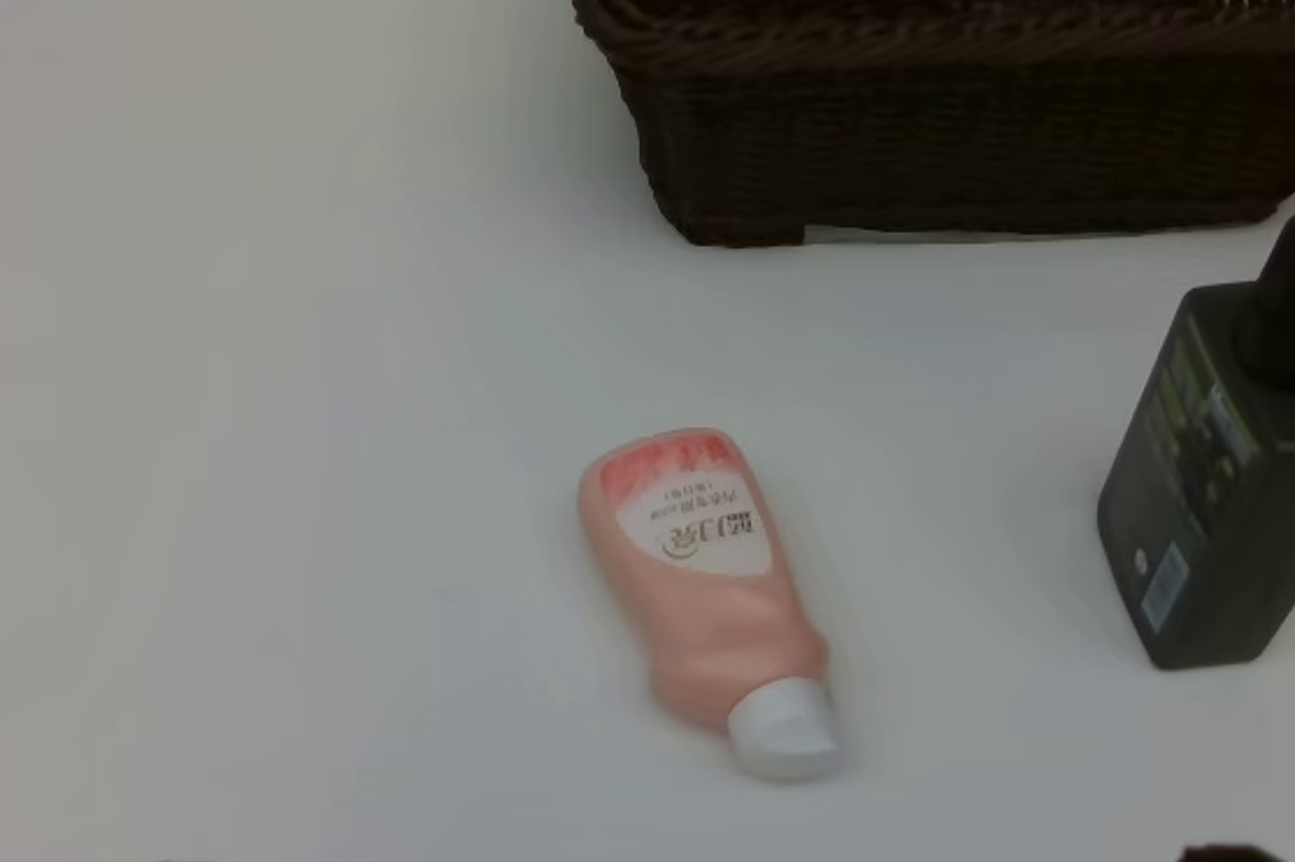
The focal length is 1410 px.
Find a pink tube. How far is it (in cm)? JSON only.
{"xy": [712, 605], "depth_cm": 39.8}
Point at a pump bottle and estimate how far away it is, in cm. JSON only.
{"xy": [1247, 489], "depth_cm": 35.3}
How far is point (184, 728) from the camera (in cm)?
40.4
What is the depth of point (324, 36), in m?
0.594
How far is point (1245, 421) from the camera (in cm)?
34.9
